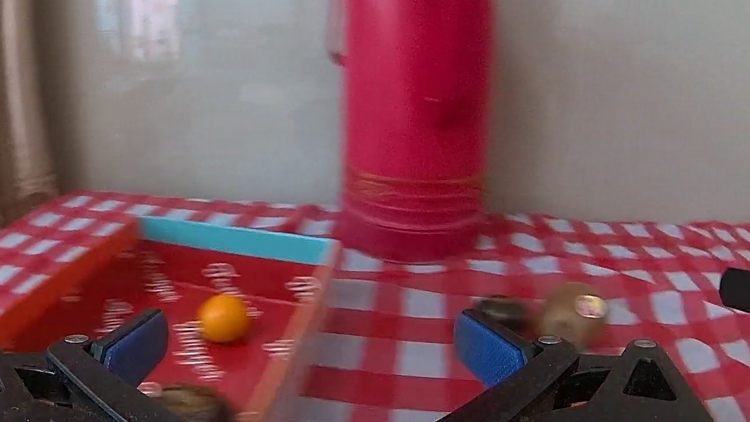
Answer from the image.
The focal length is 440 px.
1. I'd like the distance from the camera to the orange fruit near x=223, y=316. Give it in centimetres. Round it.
28 cm from the camera.
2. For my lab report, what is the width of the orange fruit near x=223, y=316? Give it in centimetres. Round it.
Roughly 3 cm.
